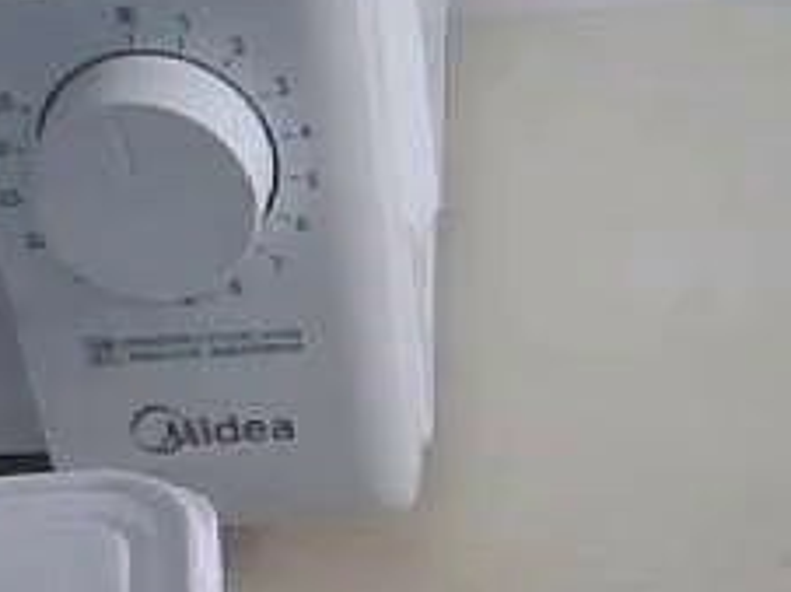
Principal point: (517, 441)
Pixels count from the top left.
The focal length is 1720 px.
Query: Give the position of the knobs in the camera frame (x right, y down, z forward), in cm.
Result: (-6.8, -5.0, 32.5)
